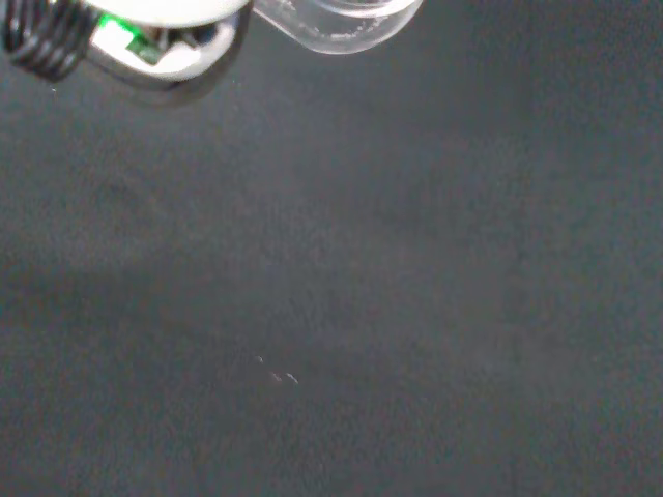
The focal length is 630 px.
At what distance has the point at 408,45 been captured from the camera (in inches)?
14.08

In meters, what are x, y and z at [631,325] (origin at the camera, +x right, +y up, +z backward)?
(0.144, -0.037, -0.310)

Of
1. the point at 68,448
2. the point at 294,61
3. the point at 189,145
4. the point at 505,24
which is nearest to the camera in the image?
the point at 68,448

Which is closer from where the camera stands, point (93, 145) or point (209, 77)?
point (93, 145)

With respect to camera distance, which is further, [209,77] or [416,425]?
[209,77]

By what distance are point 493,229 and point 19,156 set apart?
8.54 inches

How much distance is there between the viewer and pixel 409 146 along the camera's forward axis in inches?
12.75

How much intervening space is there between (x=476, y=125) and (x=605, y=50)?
0.127 m

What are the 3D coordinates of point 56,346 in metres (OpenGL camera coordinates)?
(-0.102, -0.036, -0.234)

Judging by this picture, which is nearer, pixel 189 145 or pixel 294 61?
pixel 189 145

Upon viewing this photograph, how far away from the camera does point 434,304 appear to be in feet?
0.935

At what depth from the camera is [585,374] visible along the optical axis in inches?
11.42

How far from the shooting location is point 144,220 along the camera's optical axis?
0.873 ft

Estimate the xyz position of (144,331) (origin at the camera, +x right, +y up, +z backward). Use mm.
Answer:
(-73, -32, -245)

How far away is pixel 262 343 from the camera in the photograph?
25.6 cm

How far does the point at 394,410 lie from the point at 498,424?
46mm

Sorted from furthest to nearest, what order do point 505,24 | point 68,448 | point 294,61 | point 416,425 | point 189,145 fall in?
point 505,24, point 294,61, point 189,145, point 416,425, point 68,448

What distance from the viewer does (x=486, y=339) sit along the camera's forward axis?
0.934ft

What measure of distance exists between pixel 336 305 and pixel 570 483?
0.121m

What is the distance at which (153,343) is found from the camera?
0.801ft

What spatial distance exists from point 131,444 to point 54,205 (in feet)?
0.335

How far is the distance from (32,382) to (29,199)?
76 millimetres

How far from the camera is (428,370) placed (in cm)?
27.0
